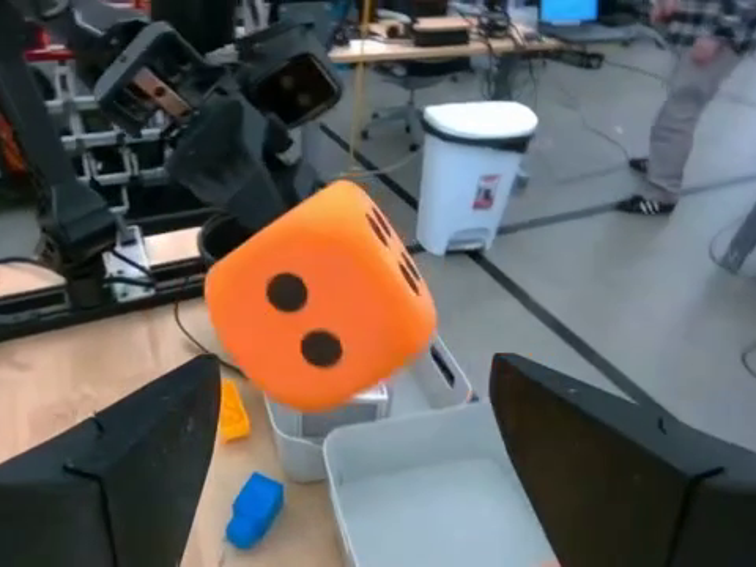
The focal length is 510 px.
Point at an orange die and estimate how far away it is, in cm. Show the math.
Location: (322, 307)
Opposite edges: (268, 227), (373, 384)
Apparent size = √((373 - 268)² + (384 - 227)²) = 189 px
Physical size ≈ 7.8 cm
Distance = focal length × physical size / apparent size = 510 × 7.8 / 189 = 21.0 cm
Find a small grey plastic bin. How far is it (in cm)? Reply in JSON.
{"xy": [433, 509], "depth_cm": 47.1}
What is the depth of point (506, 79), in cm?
274.7
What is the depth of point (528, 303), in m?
2.069
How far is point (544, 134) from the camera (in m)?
3.608
